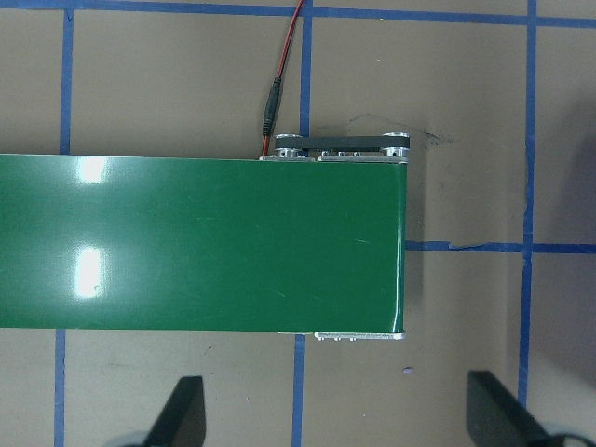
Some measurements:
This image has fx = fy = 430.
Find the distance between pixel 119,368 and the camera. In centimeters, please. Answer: 44 centimeters from the camera.
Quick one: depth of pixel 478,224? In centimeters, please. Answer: Approximately 45 centimeters.
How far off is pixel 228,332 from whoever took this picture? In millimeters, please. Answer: 445 millimeters.
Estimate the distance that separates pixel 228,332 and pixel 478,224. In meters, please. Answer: Just about 0.28 meters.
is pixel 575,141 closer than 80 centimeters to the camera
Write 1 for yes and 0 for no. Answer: 1
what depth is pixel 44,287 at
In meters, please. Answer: It's 0.37 meters away.
